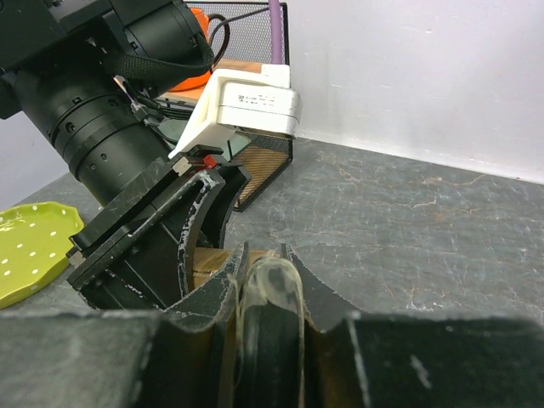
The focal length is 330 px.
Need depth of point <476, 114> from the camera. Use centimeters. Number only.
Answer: 51.8
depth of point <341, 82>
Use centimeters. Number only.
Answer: 59.1
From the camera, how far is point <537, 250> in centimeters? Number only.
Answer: 40.5
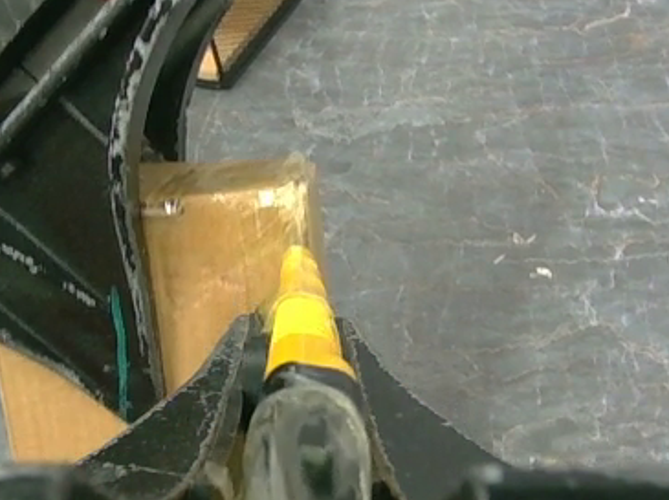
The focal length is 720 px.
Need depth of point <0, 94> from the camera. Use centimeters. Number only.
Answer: 16.8
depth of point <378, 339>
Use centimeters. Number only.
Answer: 35.6
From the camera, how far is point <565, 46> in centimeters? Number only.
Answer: 48.9
